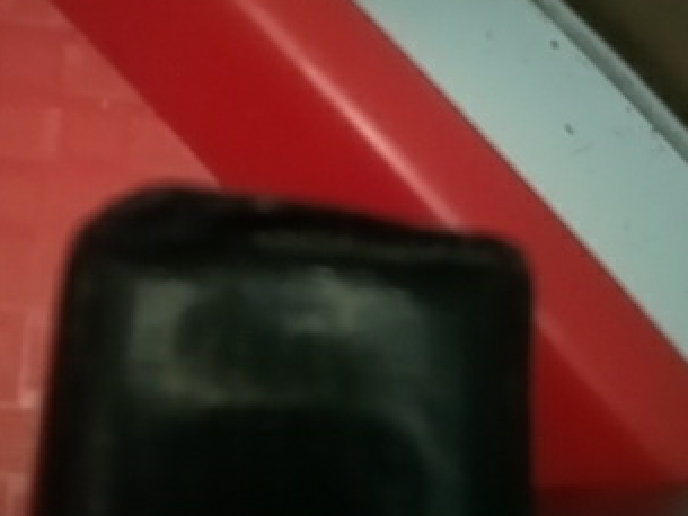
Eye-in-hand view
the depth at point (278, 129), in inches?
3.0 in
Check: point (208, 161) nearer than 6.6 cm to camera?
Nope
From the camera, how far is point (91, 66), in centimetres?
8.3 cm
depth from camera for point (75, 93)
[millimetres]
82 mm
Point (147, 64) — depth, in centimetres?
8.1 cm
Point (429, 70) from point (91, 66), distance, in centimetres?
4.4 cm
